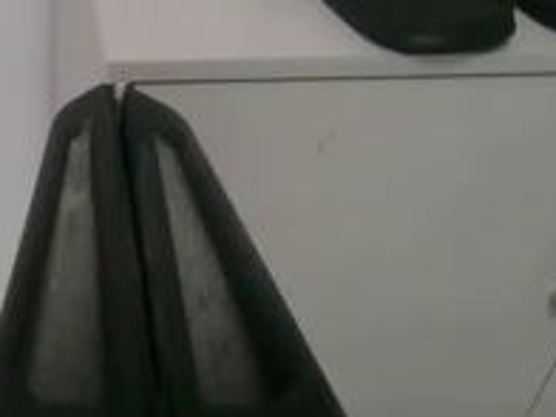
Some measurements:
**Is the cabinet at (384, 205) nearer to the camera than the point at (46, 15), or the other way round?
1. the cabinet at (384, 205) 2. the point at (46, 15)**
1

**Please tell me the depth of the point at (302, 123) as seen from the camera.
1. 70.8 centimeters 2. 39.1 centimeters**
2

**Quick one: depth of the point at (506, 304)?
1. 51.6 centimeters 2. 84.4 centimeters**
1

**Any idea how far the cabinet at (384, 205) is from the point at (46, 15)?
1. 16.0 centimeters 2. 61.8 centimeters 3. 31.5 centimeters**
3

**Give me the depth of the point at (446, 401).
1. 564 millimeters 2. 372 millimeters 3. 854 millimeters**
1

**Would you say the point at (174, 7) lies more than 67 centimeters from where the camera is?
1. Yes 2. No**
2

